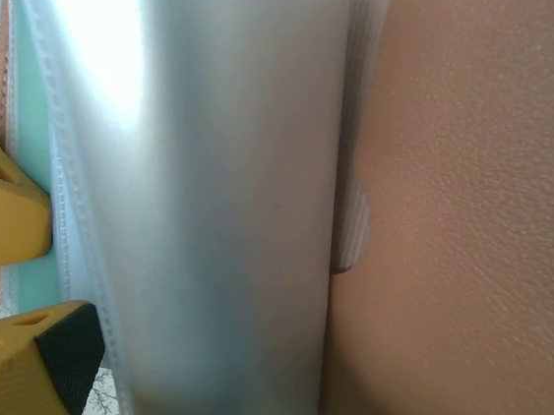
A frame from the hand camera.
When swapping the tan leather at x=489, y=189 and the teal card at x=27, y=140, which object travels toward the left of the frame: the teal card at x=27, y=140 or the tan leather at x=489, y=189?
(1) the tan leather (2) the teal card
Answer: 1
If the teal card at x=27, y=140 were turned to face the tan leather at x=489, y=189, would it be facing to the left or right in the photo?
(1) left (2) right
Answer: 2
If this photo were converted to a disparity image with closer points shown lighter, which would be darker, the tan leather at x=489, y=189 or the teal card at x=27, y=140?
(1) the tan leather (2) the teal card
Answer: 2
